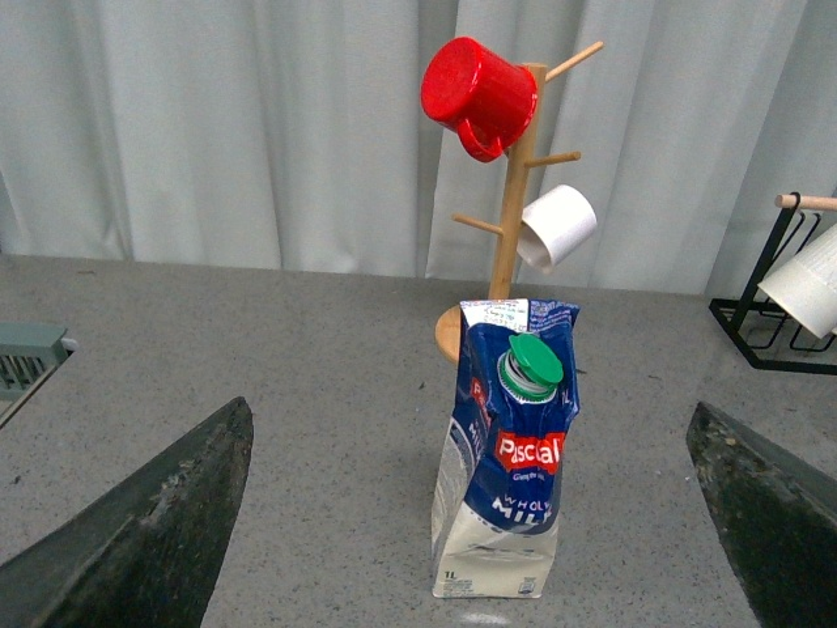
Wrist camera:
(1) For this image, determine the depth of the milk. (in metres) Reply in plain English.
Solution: The camera is separated from the milk by 0.253 m.
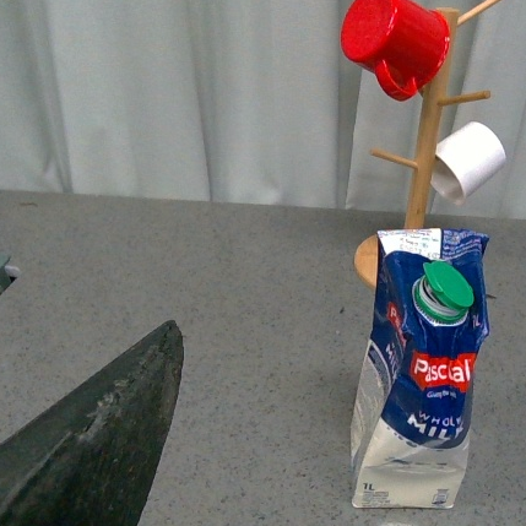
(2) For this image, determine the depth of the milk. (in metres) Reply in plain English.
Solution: The camera is separated from the milk by 0.254 m.
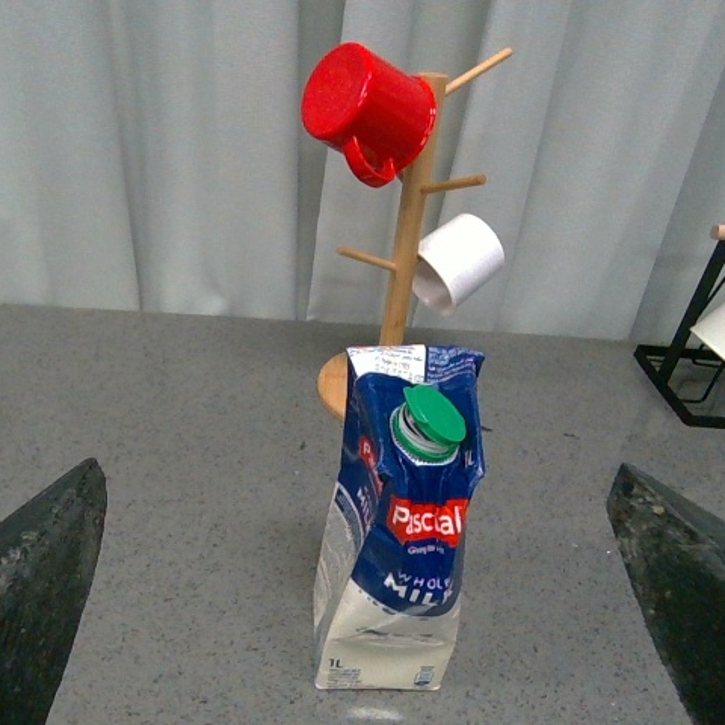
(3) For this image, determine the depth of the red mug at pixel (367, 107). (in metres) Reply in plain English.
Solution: The camera is separated from the red mug at pixel (367, 107) by 0.391 m.
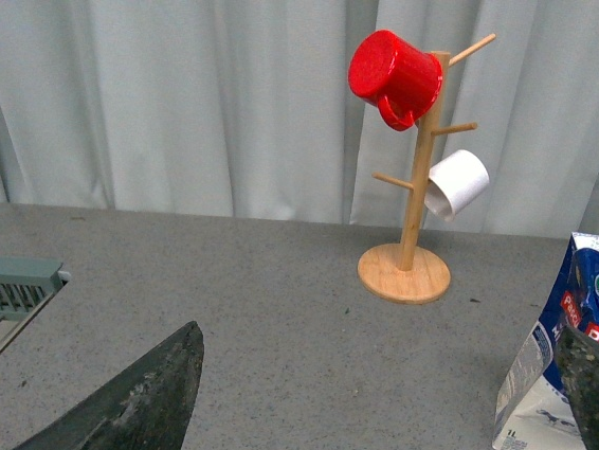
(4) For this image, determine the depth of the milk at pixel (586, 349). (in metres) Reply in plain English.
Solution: The camera is separated from the milk at pixel (586, 349) by 0.089 m.
